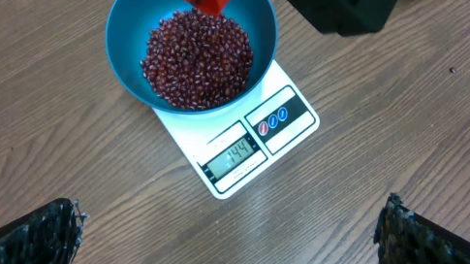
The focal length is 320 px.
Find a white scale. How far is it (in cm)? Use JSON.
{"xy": [235, 139], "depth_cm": 36.0}
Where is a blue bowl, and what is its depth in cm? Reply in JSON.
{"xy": [146, 3], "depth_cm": 34.5}
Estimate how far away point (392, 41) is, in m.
0.414
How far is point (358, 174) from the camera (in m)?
0.370
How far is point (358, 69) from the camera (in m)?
0.404
